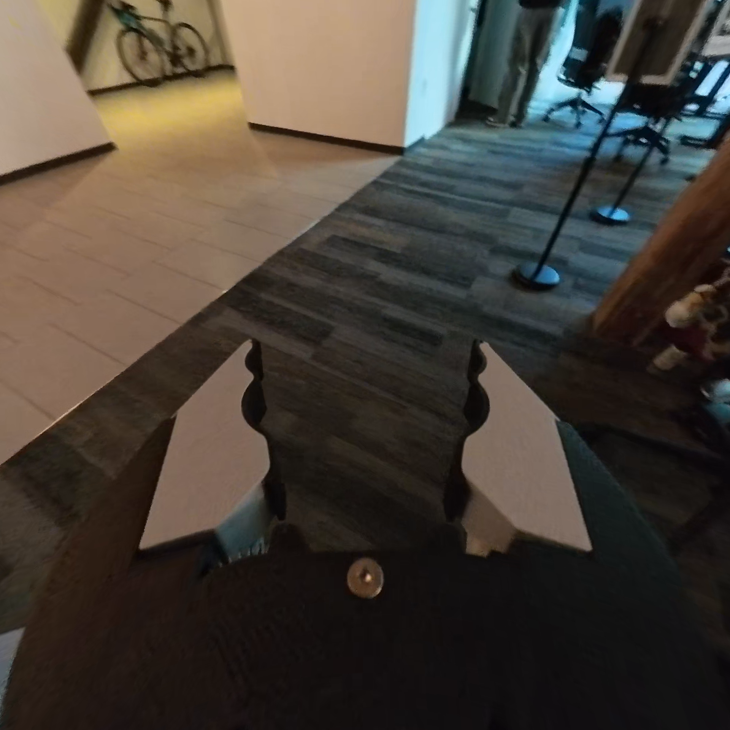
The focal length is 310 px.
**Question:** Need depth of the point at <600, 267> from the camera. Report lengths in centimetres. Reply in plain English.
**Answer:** The depth of the point at <600, 267> is 183.4cm.

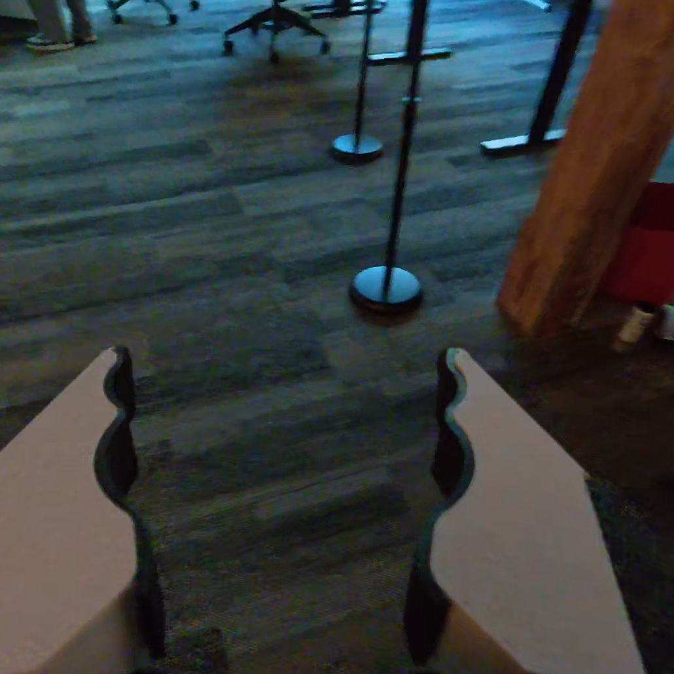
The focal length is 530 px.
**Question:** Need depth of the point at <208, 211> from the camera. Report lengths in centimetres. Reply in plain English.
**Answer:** The depth of the point at <208, 211> is 217.9cm.

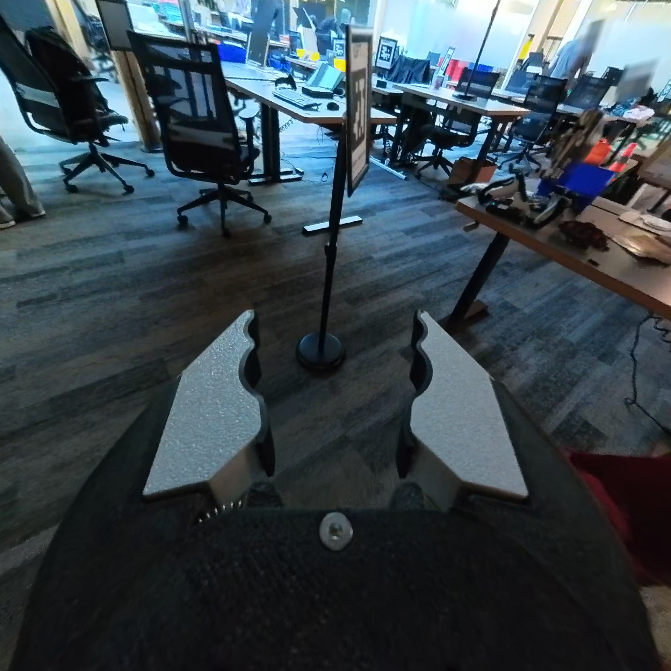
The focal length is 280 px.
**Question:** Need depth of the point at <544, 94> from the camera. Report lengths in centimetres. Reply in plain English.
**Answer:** The depth of the point at <544, 94> is 354.6cm.

